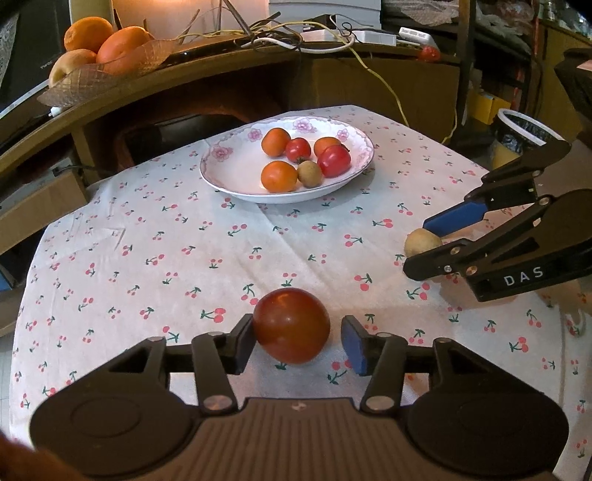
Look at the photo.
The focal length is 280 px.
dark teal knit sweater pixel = dark teal knit sweater not visible
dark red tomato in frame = yes
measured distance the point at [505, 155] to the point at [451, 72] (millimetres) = 257
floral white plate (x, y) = [236, 173]
